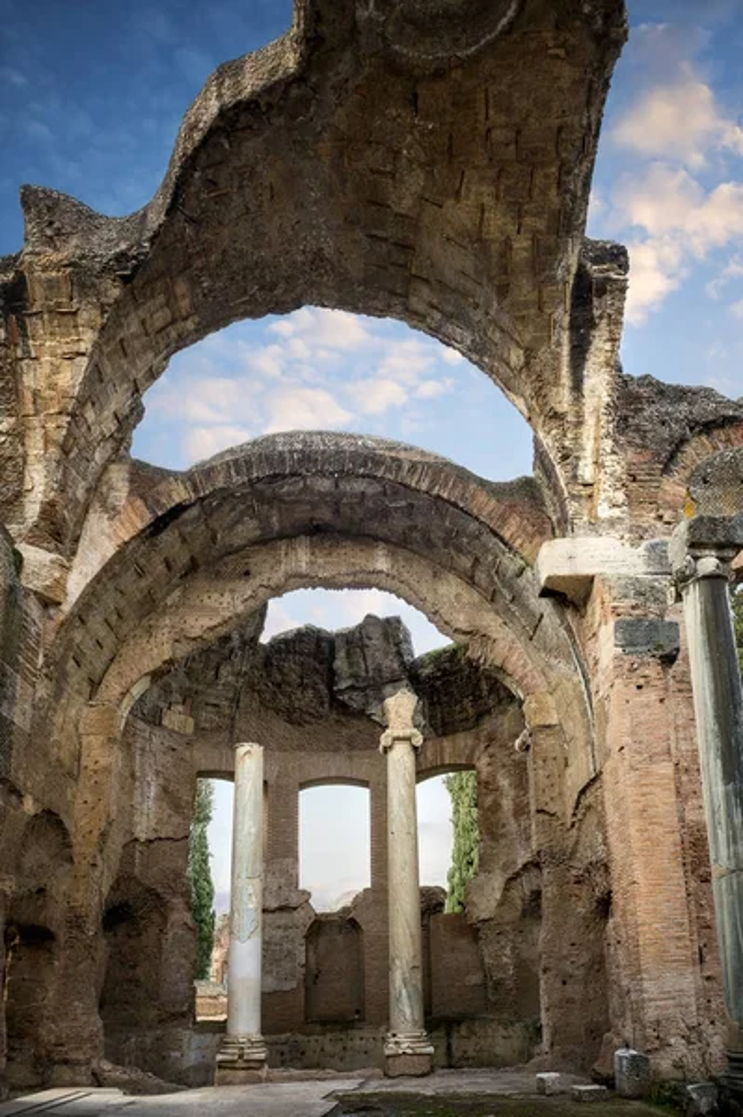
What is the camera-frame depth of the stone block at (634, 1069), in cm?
844.5
